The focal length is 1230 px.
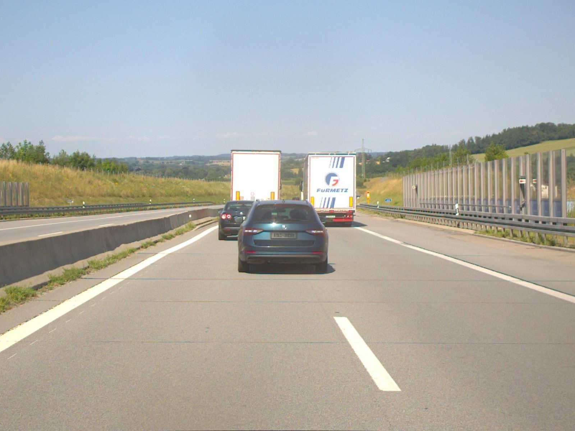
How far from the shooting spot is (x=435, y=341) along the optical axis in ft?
42.5

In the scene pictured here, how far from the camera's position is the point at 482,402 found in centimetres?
921

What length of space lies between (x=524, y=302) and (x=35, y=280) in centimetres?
748

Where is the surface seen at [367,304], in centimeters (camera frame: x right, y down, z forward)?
(114, 125, 1752)

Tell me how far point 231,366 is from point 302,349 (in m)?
1.33

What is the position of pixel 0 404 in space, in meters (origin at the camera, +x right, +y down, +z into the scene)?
(-2.08, 1.36, 8.91)

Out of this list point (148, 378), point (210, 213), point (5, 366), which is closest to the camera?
point (148, 378)

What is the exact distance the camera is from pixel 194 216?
5702 centimetres

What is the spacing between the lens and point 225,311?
53.1ft

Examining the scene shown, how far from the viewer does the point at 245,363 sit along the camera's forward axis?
36.7ft

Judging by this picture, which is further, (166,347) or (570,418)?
(166,347)

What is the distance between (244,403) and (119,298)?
9391 millimetres

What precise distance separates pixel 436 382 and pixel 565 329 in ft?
15.4

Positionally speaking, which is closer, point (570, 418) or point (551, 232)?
point (570, 418)

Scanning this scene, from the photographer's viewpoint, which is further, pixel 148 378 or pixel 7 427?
pixel 148 378

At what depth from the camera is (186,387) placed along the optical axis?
9.77 metres

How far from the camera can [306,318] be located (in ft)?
50.3

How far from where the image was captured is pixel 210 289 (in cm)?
1989

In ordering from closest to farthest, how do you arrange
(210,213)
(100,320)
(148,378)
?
(148,378) < (100,320) < (210,213)

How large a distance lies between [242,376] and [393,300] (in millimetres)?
8037

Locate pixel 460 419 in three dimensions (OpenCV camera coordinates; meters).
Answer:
(1.19, 1.39, 8.47)

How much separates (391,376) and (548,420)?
222cm

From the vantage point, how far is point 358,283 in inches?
844
